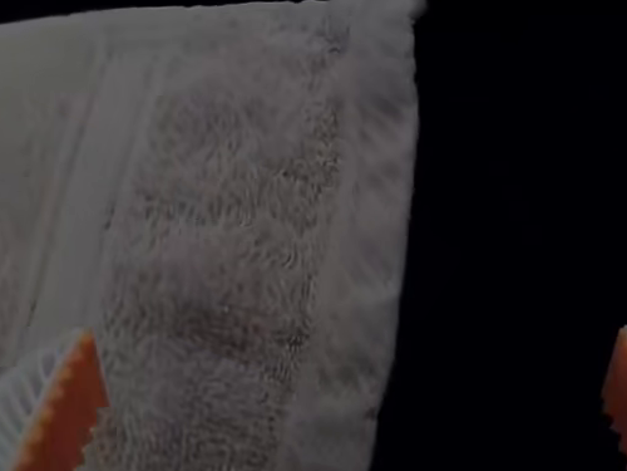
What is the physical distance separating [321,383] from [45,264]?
0.072 m

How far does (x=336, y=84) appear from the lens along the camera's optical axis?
0.145m

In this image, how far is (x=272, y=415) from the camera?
0.412 feet

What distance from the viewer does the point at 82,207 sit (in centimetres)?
15.3

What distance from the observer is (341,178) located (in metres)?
0.137

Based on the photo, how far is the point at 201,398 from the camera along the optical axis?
5.12 inches

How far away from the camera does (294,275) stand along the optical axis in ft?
0.437

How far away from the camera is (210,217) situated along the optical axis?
0.142m

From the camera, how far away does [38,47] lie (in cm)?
18.1

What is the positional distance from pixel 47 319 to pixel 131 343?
25mm

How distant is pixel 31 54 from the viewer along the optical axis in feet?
0.590

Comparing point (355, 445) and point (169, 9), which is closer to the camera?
point (355, 445)

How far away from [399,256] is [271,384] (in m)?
0.034

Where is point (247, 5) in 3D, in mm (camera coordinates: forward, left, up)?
(162, 17, 57)

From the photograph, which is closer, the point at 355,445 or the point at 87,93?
the point at 355,445

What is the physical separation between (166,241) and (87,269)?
0.068 ft

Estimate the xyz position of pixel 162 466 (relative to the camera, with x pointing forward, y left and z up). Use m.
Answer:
(0.126, 0.030, -0.045)

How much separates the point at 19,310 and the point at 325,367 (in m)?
0.076

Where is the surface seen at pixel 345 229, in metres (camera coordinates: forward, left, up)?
(0.133, -0.006, 0.001)

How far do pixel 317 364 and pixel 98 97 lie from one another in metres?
0.089
